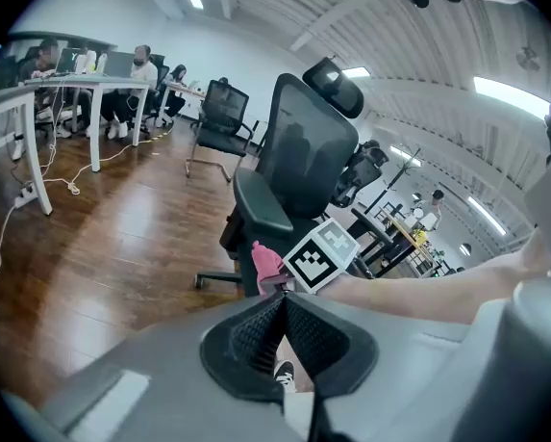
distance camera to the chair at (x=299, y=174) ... 24 inches
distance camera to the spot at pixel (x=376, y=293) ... 6 inches
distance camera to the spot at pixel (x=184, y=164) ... 56 inches
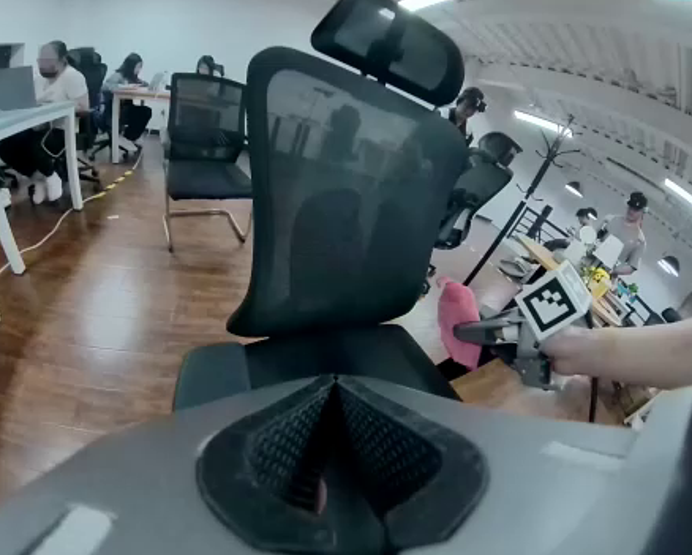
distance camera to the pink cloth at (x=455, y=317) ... 15 inches
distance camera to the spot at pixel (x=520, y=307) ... 11 inches
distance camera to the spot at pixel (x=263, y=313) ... 17 inches
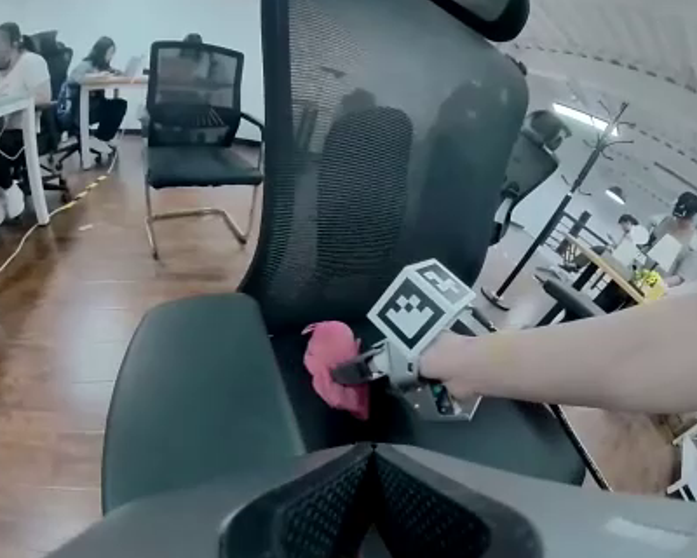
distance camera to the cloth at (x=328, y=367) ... 13 inches
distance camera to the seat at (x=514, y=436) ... 12 inches
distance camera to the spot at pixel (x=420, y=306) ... 9 inches
